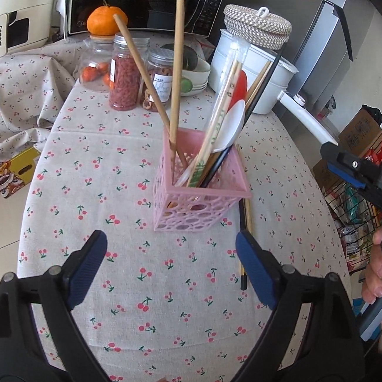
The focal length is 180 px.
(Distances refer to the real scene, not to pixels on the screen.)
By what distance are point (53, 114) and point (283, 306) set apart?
1.886 ft

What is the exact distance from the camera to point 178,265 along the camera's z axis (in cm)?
19.8

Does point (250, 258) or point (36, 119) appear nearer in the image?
point (250, 258)

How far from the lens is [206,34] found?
0.44m

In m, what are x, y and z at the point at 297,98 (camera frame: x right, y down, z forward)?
(0.279, -0.226, 0.358)

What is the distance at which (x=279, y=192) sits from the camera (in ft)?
1.05

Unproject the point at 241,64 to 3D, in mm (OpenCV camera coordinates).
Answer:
(45, -104, 119)

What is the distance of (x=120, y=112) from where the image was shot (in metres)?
0.29

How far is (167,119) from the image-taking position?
0.15 meters

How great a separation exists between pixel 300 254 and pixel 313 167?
108.9 cm

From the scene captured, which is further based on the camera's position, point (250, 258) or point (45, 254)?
point (45, 254)

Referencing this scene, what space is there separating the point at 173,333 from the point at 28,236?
0.666 ft

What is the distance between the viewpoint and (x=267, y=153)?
374mm

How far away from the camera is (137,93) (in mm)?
285

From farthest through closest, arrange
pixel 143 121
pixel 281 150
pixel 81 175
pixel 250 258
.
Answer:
1. pixel 281 150
2. pixel 143 121
3. pixel 81 175
4. pixel 250 258

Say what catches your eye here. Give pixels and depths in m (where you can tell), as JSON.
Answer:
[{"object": "jars", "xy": [125, 79], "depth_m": 0.244}, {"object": "pink basket", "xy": [196, 202], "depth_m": 0.157}, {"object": "red spoon", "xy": [238, 85]}, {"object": "cherry-print tablecloth", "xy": [125, 294], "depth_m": 0.162}, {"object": "white spoon", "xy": [233, 126], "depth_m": 0.147}]

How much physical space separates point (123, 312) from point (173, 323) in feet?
0.18

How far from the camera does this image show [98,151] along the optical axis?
238mm
